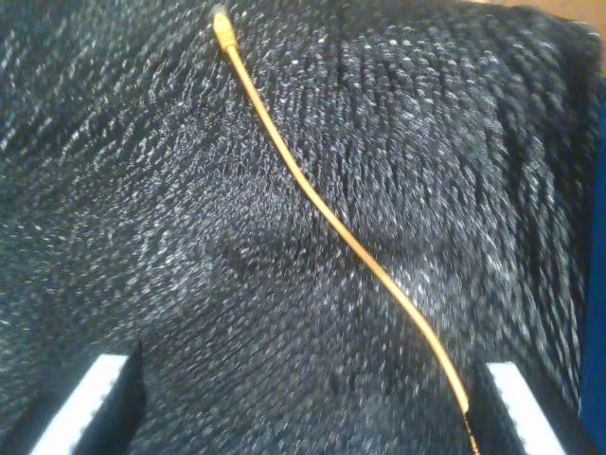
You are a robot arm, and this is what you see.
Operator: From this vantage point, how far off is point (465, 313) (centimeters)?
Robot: 41.3 centimeters
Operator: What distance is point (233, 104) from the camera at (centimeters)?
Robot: 43.3 centimeters
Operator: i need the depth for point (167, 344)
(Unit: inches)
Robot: 15.5 inches
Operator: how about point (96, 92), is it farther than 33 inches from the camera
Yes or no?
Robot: No
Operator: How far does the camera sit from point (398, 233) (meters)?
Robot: 0.423 meters
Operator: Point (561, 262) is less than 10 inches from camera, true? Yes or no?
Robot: No
